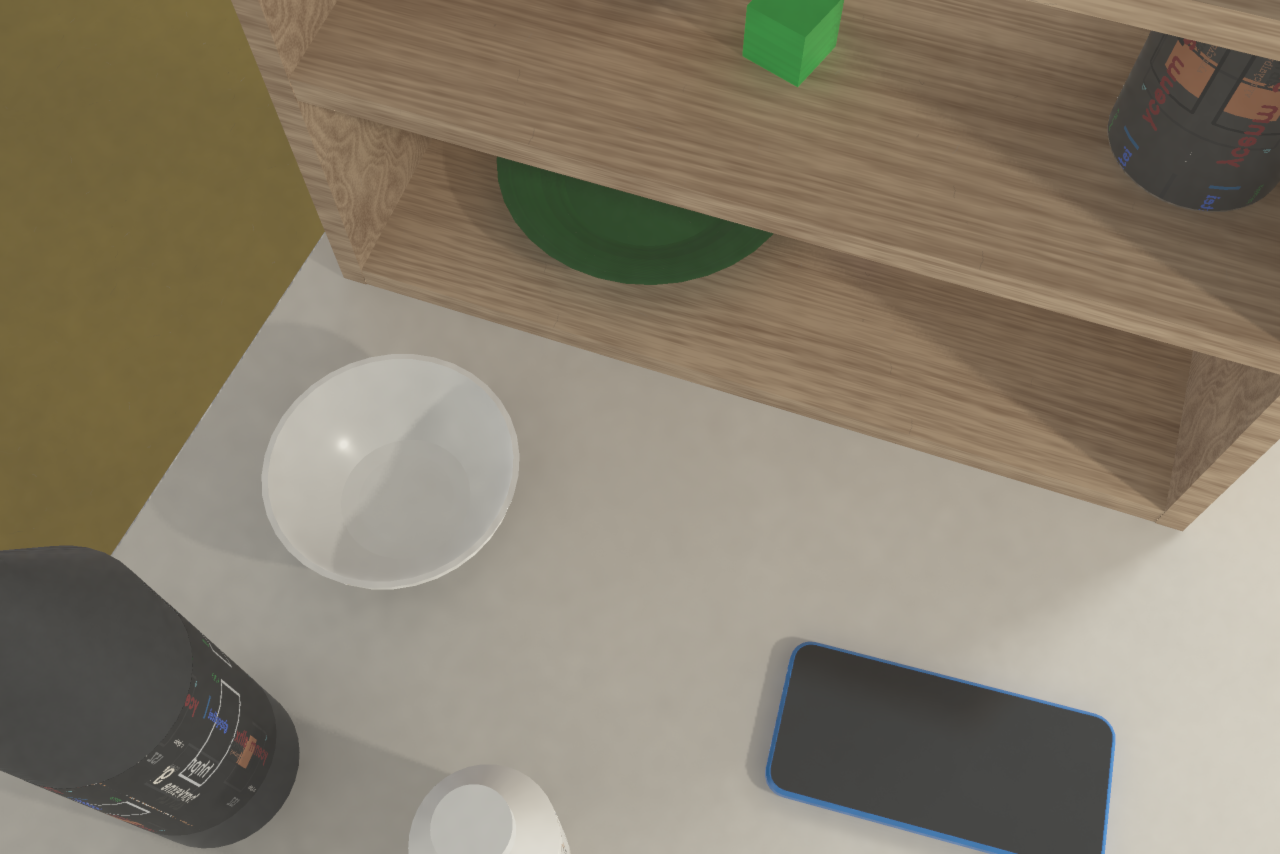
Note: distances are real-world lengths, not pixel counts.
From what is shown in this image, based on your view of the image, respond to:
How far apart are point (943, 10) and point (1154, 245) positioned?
0.489 ft

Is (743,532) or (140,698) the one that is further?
(743,532)

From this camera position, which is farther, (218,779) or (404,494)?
(404,494)

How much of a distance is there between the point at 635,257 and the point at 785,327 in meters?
0.091

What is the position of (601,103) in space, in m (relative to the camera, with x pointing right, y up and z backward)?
(-0.017, 0.142, -0.536)

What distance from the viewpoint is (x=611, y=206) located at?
69.3 centimetres

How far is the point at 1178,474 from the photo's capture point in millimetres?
608

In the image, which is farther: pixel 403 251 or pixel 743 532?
pixel 403 251

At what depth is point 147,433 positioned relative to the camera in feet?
4.595

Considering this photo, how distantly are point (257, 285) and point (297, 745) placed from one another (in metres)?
1.019

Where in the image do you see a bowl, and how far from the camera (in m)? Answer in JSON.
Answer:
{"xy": [390, 471], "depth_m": 0.635}

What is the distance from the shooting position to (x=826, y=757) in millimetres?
564

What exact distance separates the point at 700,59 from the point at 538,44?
7.4 cm

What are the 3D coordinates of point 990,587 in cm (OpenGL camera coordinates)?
(17.5, -8.0, -60.8)

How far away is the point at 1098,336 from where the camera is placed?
656 millimetres

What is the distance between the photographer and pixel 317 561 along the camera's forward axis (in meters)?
0.583

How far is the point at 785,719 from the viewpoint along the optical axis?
1.876 feet

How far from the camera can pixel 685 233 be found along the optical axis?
2.244ft
